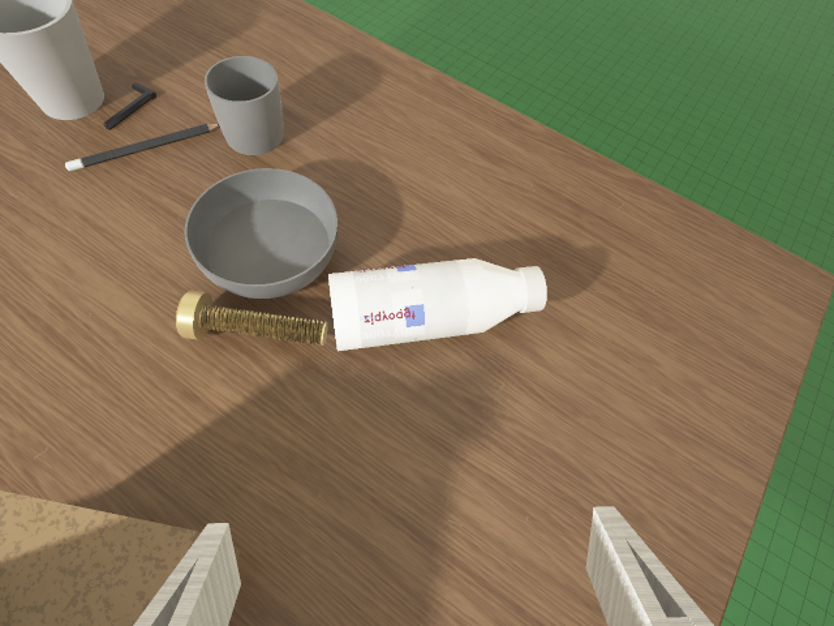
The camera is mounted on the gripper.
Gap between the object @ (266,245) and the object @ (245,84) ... 0.04 m
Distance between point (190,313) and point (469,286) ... 0.17 m
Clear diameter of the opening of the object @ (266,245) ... 0.10 m
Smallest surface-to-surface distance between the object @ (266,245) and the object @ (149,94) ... 0.13 m
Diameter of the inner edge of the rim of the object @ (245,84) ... 0.05 m
